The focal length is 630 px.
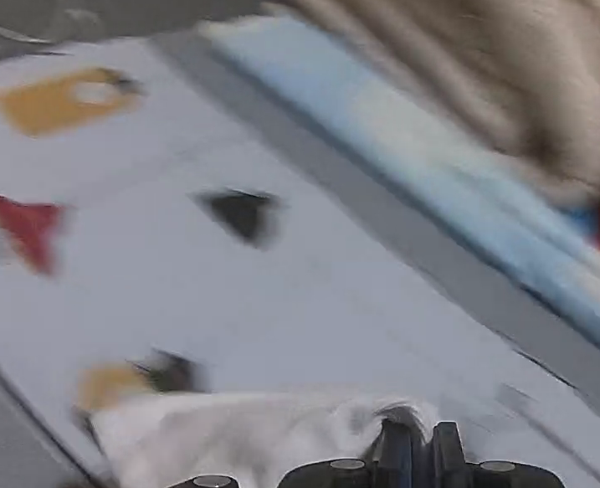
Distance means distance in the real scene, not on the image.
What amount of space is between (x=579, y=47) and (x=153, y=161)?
0.493 m

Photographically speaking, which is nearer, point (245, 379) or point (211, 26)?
point (245, 379)

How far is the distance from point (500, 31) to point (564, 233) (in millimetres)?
246

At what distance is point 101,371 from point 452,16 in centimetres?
58.7

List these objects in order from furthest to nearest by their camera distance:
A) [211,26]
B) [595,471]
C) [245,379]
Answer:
[211,26], [595,471], [245,379]

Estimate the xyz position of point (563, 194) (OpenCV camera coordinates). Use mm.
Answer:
(296, -59, 664)

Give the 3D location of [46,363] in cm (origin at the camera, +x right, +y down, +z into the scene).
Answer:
(-14.1, 6.2, 31.9)

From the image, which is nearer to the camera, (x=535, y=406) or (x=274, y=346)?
(x=274, y=346)

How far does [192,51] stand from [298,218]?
24.1 cm

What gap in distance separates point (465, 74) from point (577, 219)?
0.748 feet

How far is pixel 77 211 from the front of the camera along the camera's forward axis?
15.97 inches

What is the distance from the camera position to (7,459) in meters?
0.271

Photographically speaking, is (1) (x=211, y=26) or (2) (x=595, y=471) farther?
(1) (x=211, y=26)

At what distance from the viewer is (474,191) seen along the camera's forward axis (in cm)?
63.2

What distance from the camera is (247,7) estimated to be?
29.42 inches

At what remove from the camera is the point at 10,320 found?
12.84 inches

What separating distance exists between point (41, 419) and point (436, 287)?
0.339 meters

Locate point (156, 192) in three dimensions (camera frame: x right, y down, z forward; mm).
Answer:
(-107, -38, 451)

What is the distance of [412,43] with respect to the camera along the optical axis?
73.5cm

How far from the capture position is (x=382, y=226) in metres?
0.547

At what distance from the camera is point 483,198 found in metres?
0.630

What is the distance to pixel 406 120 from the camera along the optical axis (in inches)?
26.55

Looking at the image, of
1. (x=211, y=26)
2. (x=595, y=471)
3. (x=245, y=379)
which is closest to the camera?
(x=245, y=379)
